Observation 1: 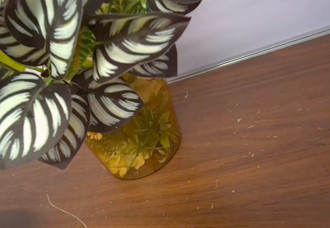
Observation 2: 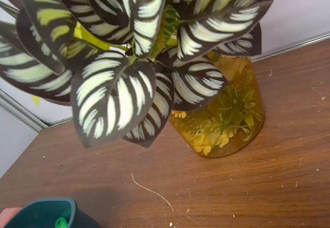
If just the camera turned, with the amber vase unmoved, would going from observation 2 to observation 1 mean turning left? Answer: No
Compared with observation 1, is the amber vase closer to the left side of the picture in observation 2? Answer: No
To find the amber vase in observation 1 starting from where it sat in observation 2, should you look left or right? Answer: Left
